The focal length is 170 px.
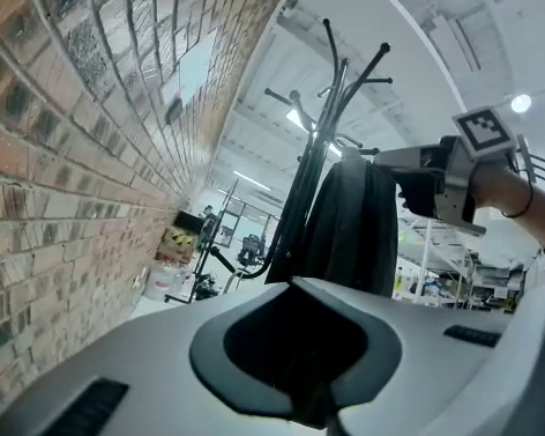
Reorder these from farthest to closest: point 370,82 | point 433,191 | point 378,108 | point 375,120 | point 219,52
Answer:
point 375,120
point 378,108
point 219,52
point 370,82
point 433,191

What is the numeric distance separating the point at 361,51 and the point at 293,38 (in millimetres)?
656

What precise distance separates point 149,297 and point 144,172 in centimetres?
167.6

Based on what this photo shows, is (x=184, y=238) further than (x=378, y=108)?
Yes

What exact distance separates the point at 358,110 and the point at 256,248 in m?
3.66

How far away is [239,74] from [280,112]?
49.70 inches

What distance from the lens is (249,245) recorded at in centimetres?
438.8

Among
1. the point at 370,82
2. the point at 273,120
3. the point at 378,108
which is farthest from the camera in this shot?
the point at 273,120

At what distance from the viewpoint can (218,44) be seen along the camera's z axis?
50.4cm

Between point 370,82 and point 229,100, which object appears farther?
point 229,100

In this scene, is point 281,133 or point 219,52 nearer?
point 219,52

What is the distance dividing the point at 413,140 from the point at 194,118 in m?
2.59

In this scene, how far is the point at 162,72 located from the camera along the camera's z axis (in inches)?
13.27

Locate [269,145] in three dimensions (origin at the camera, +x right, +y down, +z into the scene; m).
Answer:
(-0.074, -1.494, 3.381)

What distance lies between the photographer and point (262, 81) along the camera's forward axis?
1.89 m

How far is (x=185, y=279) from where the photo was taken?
7.636ft

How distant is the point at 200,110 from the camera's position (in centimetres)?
89.5

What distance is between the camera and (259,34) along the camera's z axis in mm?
863

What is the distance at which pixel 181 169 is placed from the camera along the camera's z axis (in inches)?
51.64

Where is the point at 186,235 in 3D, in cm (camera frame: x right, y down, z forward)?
(-106.3, 22.9, 207.6)

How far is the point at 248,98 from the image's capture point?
7.562ft

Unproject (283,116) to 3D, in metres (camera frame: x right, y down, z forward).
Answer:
(0.153, -1.583, 2.431)

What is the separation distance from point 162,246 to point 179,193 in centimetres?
71.6
